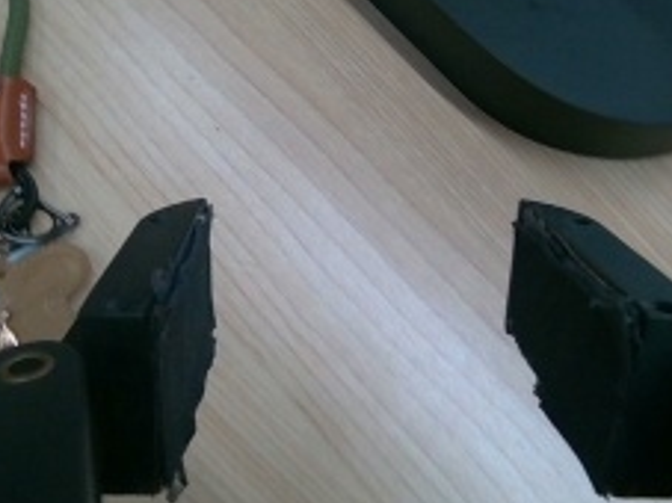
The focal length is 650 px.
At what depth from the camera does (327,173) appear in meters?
0.23

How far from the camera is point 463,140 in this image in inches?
9.38

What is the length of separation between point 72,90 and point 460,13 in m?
0.15

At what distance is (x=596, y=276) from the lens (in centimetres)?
8.0

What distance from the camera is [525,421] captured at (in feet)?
0.70

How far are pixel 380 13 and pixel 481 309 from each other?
0.400ft

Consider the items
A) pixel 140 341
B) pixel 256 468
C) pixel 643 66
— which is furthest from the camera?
pixel 643 66

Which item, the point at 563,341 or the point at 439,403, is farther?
the point at 439,403

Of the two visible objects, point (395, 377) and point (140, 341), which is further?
point (395, 377)

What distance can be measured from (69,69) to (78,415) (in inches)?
8.19

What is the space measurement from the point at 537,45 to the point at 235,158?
12.6 centimetres

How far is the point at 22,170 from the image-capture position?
0.705ft

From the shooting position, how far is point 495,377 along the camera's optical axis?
21.6cm

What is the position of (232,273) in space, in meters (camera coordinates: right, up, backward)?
(-0.035, -0.007, -0.218)

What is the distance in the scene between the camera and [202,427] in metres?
0.20

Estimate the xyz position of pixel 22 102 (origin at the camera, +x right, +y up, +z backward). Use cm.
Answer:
(-11.1, 5.3, -21.8)

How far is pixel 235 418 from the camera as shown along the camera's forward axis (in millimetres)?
205

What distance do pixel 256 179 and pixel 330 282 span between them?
4.6cm

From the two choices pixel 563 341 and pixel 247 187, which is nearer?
pixel 563 341

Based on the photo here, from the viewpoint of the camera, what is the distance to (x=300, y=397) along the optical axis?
8.21 inches

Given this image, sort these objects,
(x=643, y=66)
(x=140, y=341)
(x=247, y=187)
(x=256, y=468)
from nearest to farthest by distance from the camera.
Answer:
(x=140, y=341), (x=256, y=468), (x=247, y=187), (x=643, y=66)

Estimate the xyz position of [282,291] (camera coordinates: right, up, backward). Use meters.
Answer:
(-0.018, -0.013, -0.217)

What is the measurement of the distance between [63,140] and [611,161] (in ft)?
0.66
